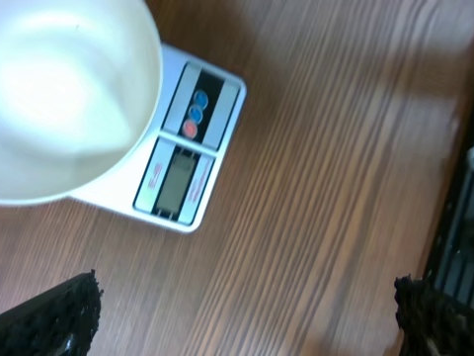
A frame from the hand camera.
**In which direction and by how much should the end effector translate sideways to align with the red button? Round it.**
left by 6 centimeters

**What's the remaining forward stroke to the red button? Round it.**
21 centimeters

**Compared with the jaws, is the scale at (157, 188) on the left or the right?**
left

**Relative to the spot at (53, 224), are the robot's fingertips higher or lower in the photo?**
lower

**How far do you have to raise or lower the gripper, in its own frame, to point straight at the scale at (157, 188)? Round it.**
down by 6 centimeters

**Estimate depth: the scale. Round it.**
28 centimeters

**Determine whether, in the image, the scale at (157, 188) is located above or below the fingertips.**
above

